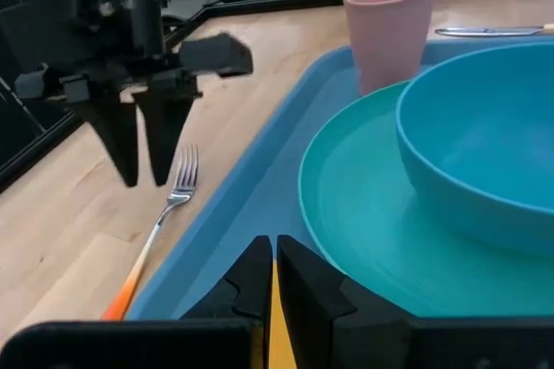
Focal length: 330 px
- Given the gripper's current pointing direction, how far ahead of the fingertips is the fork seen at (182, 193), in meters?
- Roughly 0.225 m ahead of the tips.
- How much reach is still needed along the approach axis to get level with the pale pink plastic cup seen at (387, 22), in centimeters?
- Looks like 21.7 cm.
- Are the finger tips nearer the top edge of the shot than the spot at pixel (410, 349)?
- Yes.
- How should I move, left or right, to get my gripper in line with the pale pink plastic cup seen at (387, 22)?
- Should be right.
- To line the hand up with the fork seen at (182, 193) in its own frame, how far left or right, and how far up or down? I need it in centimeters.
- The sideways and vertical offset from the gripper's axis to the fork seen at (182, 193) is 7.0 cm to the left and 6.7 cm down.
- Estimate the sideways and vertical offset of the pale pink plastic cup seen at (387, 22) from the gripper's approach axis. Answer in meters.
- You'd move 0.116 m to the right and 0.093 m up.
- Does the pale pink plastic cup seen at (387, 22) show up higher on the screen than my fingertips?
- Yes.
